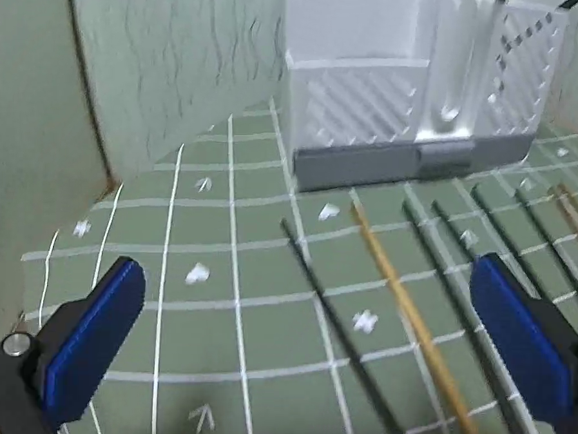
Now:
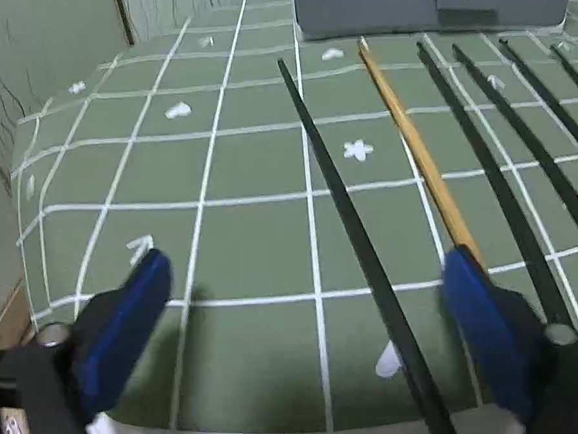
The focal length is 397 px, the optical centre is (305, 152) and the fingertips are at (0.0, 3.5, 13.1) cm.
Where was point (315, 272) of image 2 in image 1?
[348, 429]
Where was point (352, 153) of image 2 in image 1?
[361, 324]
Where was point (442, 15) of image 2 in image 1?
[423, 169]
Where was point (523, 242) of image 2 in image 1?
[495, 386]
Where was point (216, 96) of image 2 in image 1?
[229, 258]
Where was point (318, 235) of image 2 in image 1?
[346, 399]
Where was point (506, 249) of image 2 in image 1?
[482, 394]
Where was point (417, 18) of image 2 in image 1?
[400, 171]
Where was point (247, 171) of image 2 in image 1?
[274, 342]
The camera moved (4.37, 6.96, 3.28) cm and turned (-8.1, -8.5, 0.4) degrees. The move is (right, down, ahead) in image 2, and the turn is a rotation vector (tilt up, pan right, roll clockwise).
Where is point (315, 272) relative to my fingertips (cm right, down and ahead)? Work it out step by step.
In image 1: (348, 429)
Lens distortion: too large to triangulate
Depth ≈ 14.3 cm
Right of the camera ≈ 0.4 cm
Down from the camera ≈ 4.5 cm
From the fingertips = (right, down, depth) − fingertips = (0.4, 4.5, 14.3) − (0.0, 3.5, 13.1) = (0.4, 1.0, 1.2) cm
Is that point where the fingertips would close? maybe
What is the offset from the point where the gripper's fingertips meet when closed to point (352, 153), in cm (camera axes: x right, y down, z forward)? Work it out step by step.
In image 1: (361, 324)
Lens distortion: too large to triangulate
Depth ≈ 19.0 cm
Right of the camera = (x − centre x) × depth ÷ focal length = (352 − 305) × 19.0 ÷ 397 = 2.2 cm
Down from the camera = (y − centre y) × depth ÷ focal length = (153 − 152) × 19.0 ÷ 397 = 0.0 cm
From the fingertips = (right, down, depth) − fingertips = (2.2, 0.0, 19.0) − (0.0, 3.5, 13.1) = (2.2, -3.5, 5.9) cm
Is that point where the fingertips would close? no
